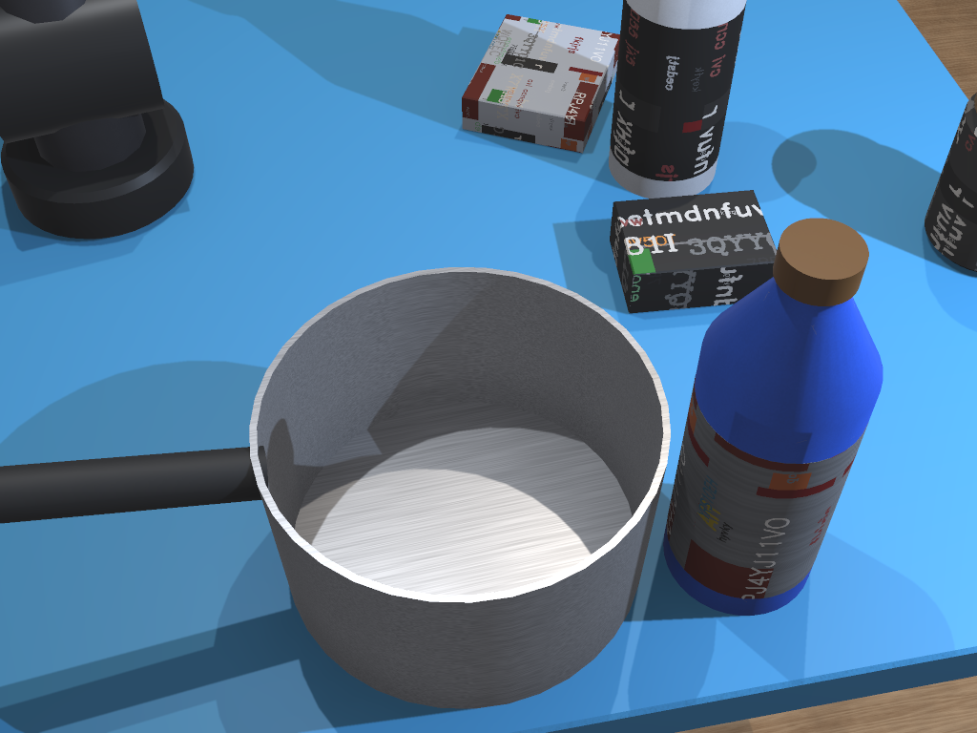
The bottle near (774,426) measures 7 centimetres across.
